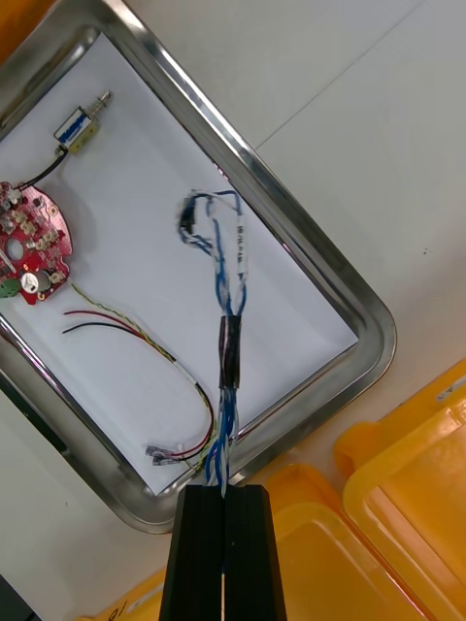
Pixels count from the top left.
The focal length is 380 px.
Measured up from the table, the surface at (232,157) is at 2.2 centimetres.
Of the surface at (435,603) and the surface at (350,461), the surface at (350,461) is lower.
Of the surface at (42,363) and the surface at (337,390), the surface at (337,390) is higher.
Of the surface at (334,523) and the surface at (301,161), the surface at (334,523) is higher.
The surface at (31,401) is 3.1 centimetres above the table.
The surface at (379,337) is 2.9 centimetres above the table.
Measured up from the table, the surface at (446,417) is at 6.8 centimetres.
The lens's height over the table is 29.9 centimetres.
